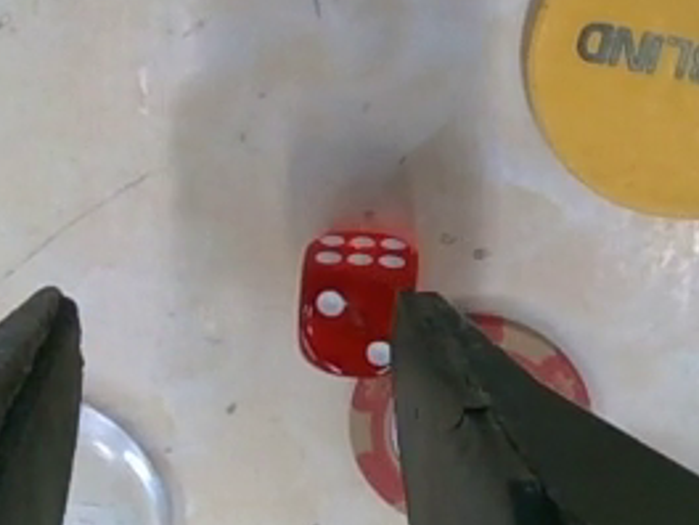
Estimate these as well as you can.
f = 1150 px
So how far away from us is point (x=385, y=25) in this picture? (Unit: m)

0.171 metres

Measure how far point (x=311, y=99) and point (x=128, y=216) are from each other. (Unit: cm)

3.6 centimetres

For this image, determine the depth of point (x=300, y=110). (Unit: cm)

17.7 centimetres

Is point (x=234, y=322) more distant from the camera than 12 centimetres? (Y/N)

Y

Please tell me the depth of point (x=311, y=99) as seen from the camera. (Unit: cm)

17.7 centimetres

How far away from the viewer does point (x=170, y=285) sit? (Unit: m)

0.191 metres

